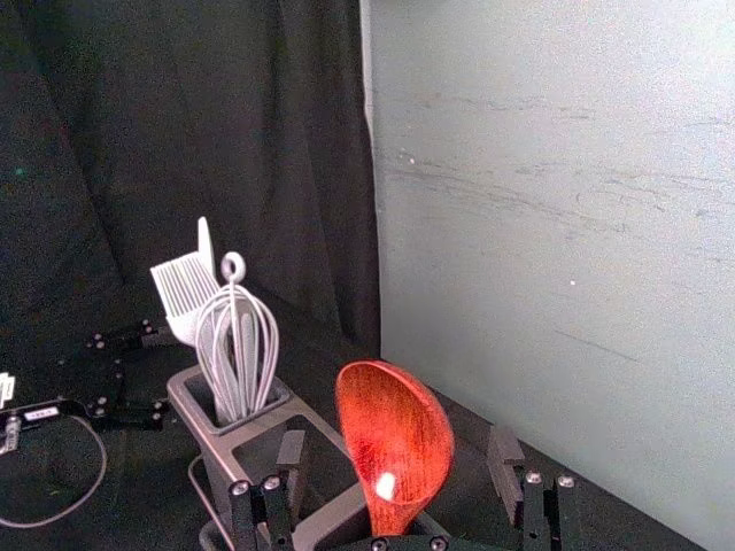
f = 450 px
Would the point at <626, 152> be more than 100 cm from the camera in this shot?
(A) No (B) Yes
A
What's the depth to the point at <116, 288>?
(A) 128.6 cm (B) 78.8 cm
B
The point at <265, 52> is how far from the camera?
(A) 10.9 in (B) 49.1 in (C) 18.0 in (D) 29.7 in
D
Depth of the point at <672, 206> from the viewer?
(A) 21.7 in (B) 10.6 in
A
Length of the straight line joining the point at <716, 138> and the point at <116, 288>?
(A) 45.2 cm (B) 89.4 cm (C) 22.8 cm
B
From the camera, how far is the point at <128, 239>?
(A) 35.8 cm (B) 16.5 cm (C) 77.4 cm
C
